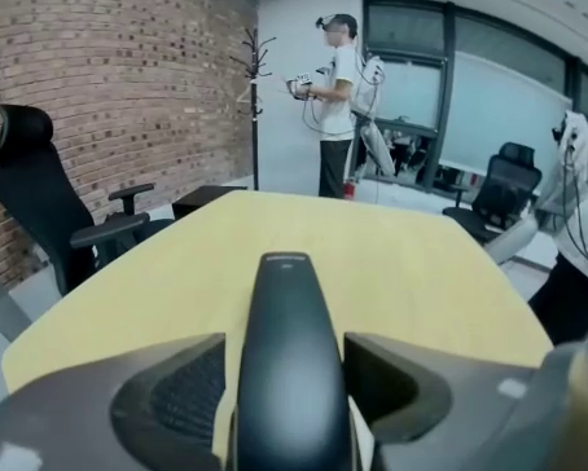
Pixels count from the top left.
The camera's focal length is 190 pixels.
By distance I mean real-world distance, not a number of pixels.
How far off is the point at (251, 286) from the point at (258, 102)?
2.53 metres.
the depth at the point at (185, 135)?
1.37 metres.
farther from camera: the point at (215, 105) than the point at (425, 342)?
Yes.
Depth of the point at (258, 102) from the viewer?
2.08 metres.
